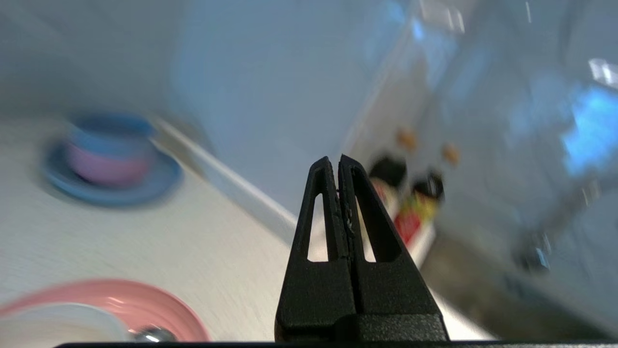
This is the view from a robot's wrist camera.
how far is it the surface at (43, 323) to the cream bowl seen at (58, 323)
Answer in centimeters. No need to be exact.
The vector from the surface at (43, 323) to the cream bowl seen at (58, 323) has a length of 1 cm.

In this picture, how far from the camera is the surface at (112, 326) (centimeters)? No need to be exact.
The camera depth at the surface at (112, 326) is 29 cm.

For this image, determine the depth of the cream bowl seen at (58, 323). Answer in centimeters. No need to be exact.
Seen from the camera, the cream bowl seen at (58, 323) lies at a depth of 28 cm.

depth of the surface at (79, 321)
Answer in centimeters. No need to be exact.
The estimated depth of the surface at (79, 321) from the camera is 29 cm.

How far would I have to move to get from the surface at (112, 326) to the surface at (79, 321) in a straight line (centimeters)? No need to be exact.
The distance separating the surface at (112, 326) and the surface at (79, 321) is roughly 3 cm.

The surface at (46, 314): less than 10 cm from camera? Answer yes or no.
no

